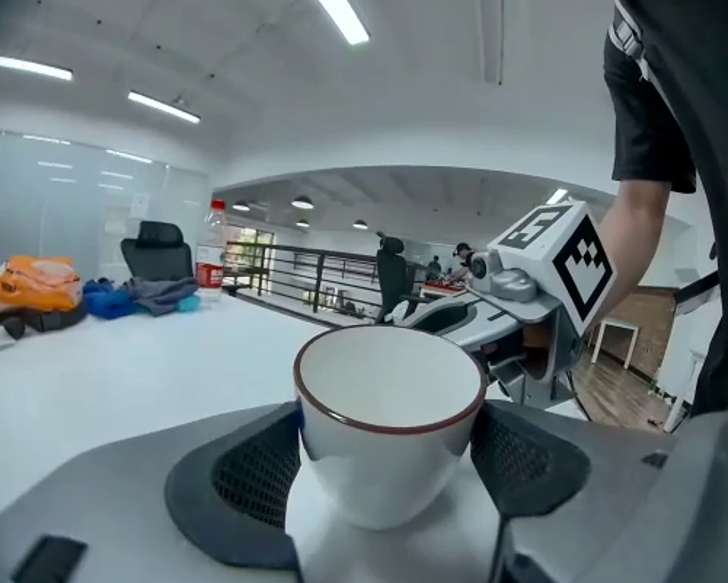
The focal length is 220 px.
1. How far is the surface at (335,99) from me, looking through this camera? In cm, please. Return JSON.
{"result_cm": 285.6}
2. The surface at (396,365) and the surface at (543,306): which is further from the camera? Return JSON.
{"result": "surface at (543,306)"}
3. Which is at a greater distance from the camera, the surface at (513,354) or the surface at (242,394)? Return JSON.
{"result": "surface at (242,394)"}
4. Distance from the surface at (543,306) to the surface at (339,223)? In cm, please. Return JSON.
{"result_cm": 549.2}
